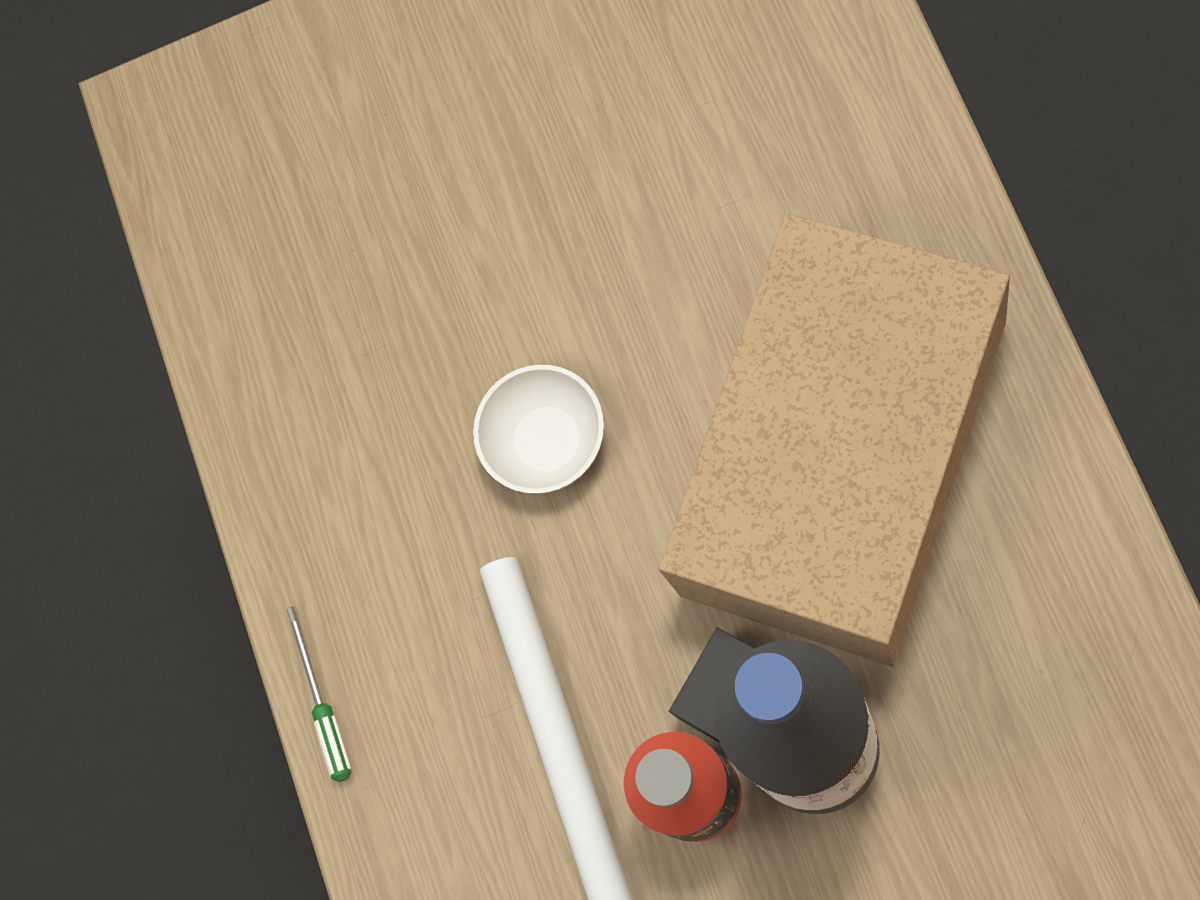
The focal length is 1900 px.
range to the box at (x=837, y=437): 108 centimetres
the bottle at (x=682, y=787) depth estimate: 101 centimetres
shallower of the bowl at (x=538, y=429) and the point at (x=667, y=761): The point at (x=667, y=761)
lens-to-point at (x=1077, y=323) distance: 206 centimetres
